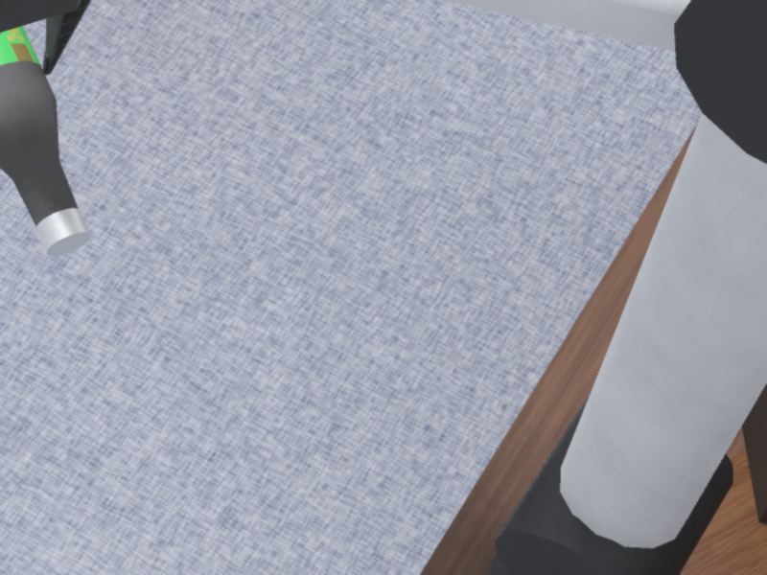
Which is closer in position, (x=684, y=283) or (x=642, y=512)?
(x=684, y=283)

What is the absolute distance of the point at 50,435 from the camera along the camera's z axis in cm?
227.9

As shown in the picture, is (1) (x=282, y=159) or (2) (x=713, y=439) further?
(1) (x=282, y=159)

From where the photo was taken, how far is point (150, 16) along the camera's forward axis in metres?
2.572

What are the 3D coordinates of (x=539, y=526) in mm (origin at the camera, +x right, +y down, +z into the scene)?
(93, 143, 1170)

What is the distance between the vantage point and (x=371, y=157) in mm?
2475

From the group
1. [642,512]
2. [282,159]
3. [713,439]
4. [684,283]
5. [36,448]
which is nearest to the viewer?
[684,283]

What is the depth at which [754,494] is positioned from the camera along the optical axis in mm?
1436

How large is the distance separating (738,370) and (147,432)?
55.87 inches

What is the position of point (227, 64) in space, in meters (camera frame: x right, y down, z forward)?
(-0.202, -0.288, 2.538)

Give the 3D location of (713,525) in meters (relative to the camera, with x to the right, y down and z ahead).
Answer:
(0.240, 0.173, 1.424)

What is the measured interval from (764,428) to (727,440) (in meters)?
0.367

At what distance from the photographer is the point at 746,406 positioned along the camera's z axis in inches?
39.37

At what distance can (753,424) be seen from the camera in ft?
4.684

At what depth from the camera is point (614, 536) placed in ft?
3.783

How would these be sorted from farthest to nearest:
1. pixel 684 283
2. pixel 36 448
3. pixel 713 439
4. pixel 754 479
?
pixel 36 448
pixel 754 479
pixel 713 439
pixel 684 283

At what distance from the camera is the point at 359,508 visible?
2245mm

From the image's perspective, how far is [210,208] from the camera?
243.3 centimetres

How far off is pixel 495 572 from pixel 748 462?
220mm

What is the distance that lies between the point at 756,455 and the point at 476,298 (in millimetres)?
978

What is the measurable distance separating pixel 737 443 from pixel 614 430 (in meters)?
0.431

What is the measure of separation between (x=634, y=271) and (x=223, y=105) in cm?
108.2
